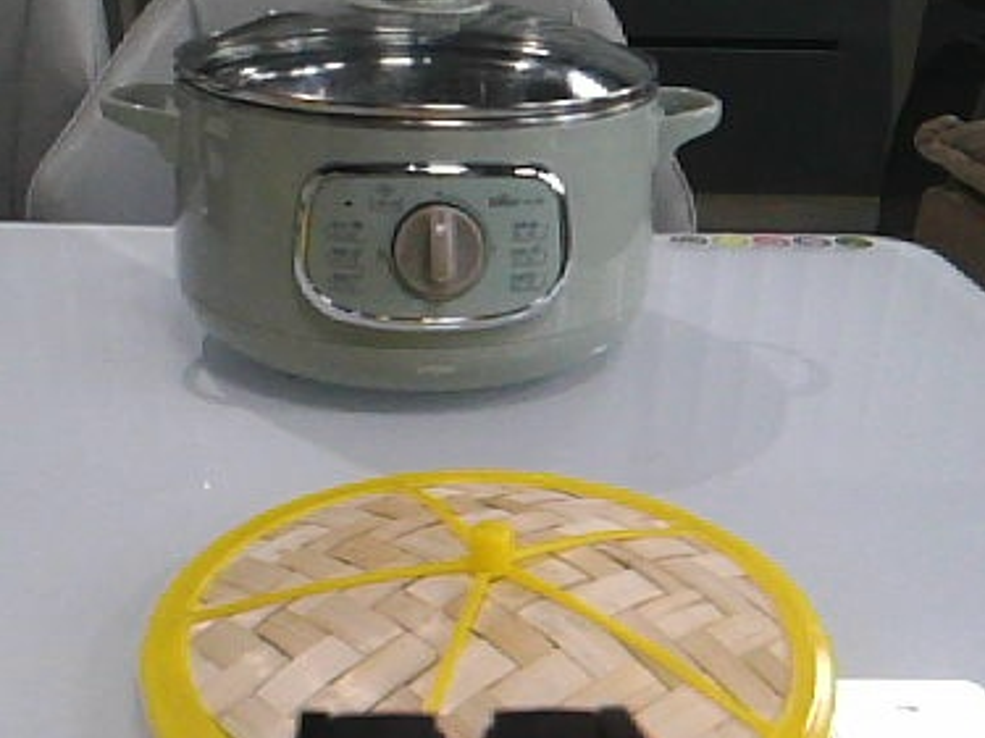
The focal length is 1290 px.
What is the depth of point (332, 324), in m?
0.580
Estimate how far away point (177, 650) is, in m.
0.404
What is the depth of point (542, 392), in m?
0.640
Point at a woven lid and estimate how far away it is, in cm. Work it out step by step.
Position in the image: (455, 594)
Endpoints: (145, 658), (828, 661)
Apparent size = sqrt((828 - 145)**2 + (661 - 658)**2) = 683 px
Physical size ~ 21.4 cm
Distance from the camera = focal length * physical size / apparent size = 1290 * 21.4 / 683 = 40.4 cm
